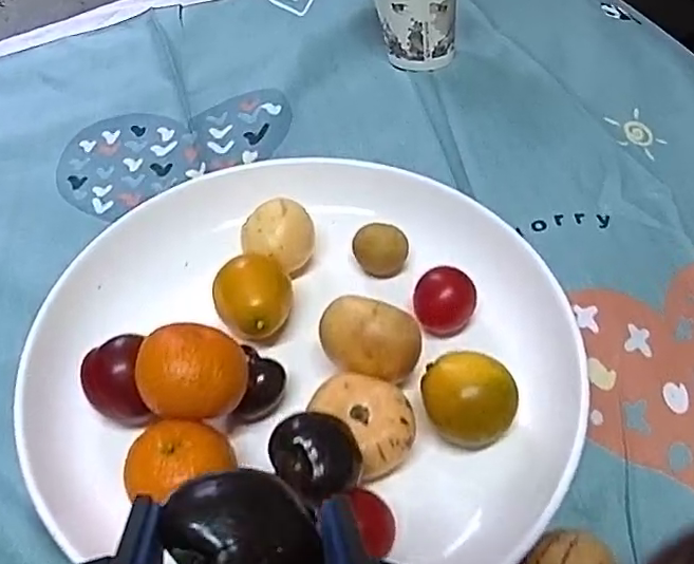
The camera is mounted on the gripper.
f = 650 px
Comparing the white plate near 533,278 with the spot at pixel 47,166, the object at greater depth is the spot at pixel 47,166.
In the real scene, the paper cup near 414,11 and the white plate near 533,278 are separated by 23.9 cm, point to point.
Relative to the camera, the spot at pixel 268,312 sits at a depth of 29.1 cm.
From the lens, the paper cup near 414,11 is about 44.3 cm away.
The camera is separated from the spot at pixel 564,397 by 26.8 cm.
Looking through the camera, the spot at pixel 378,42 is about 50.0 cm away.
